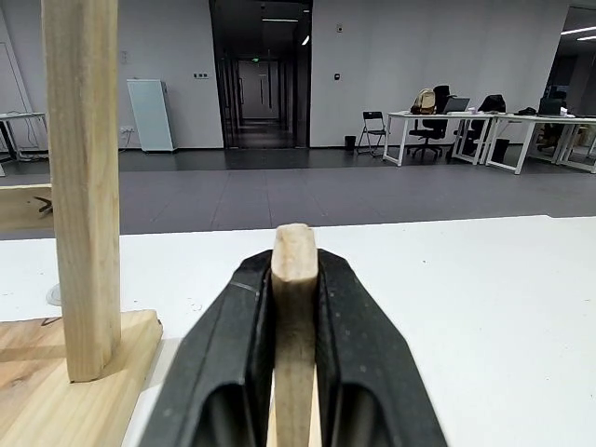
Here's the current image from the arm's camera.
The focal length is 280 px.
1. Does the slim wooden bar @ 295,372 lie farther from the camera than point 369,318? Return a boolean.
True
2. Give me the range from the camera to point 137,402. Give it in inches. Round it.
7 inches.
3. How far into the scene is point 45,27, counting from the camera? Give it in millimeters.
117 millimeters.
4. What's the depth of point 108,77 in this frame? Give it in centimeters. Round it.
14 centimeters.
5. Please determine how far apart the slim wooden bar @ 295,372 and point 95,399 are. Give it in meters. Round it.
0.14 meters.
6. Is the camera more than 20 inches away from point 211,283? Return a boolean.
False
